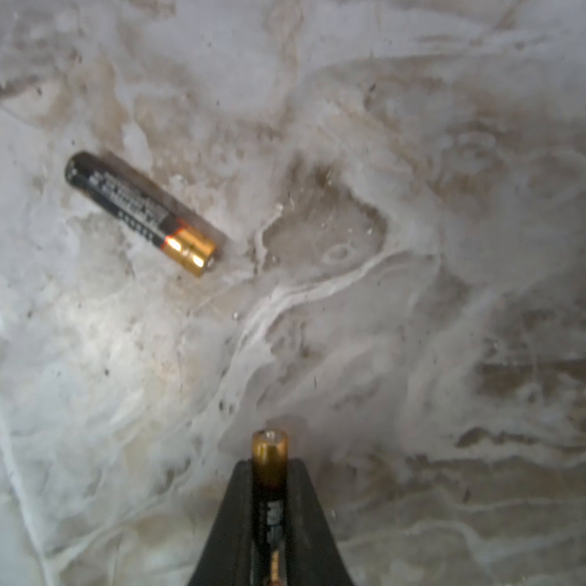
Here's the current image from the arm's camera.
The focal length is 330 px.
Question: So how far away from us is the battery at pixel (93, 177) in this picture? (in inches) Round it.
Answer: Approximately 3 in.

